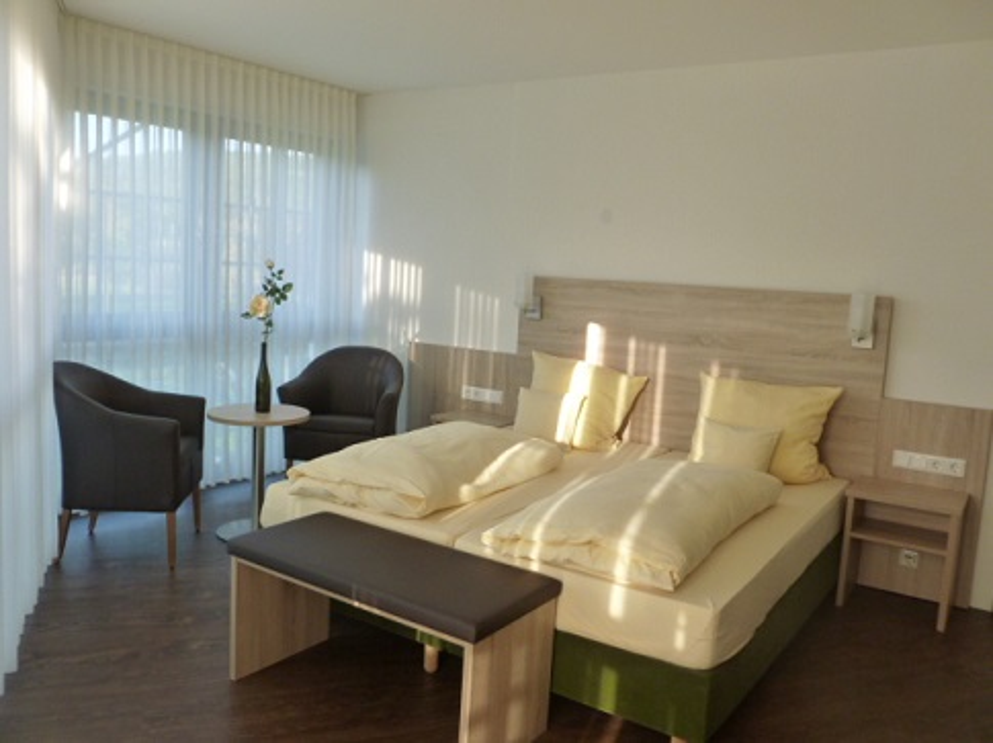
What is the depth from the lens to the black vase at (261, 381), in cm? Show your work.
Edge pixels: (263, 340), (262, 413)
True size parallel to the image plane ≈ 38.3 cm
Size in the image = sqrt((263 - 262)^2 + (413 - 340)^2) = 73 px
Focal length ≈ 800 px
Distance = focal length * true size / size in the image = 800 * 38.3 / 73 = 419.7 cm
